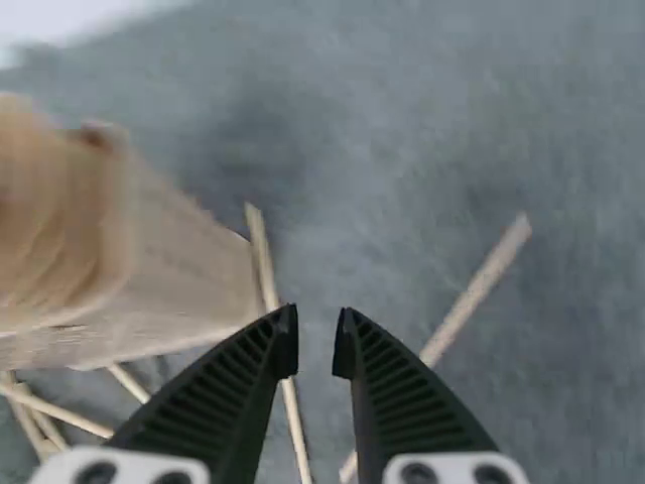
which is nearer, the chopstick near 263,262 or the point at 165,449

Going with the point at 165,449.

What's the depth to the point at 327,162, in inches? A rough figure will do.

About 13 in from the camera.

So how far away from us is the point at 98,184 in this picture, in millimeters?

The depth is 165 mm.

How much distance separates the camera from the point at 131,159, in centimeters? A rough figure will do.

18 cm.

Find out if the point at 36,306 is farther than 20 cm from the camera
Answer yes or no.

no

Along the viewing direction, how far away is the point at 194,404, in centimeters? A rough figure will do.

Approximately 9 cm.

